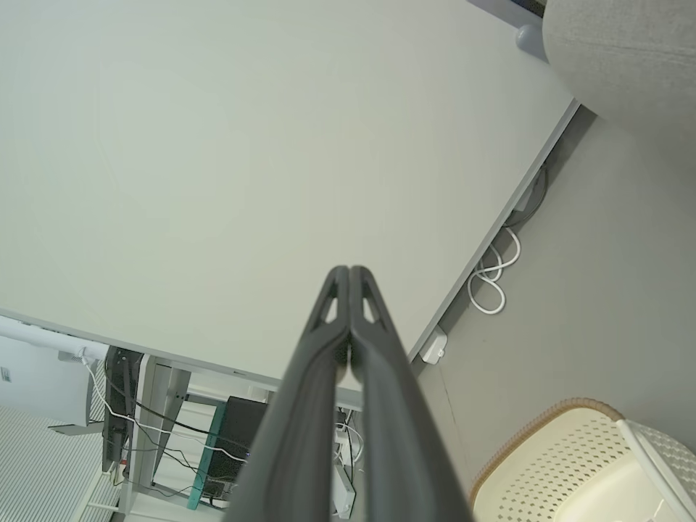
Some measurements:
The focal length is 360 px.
closer to camera (the point at column 628, row 92 vs the point at column 425, row 337) ... the point at column 628, row 92
lens-to-point at column 17, row 125 distance ... 0.62 meters
measured depth of the point at column 167, row 271 ... 0.80 meters
the point at column 488, row 38 camera range ... 0.59 meters
the point at column 670, row 383 z distance from camera ... 0.44 meters
